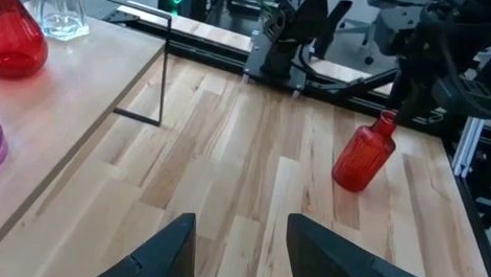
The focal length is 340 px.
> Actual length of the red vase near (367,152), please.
13.2 cm
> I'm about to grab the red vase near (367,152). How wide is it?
5.7 cm
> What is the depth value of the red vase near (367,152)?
48.2 cm
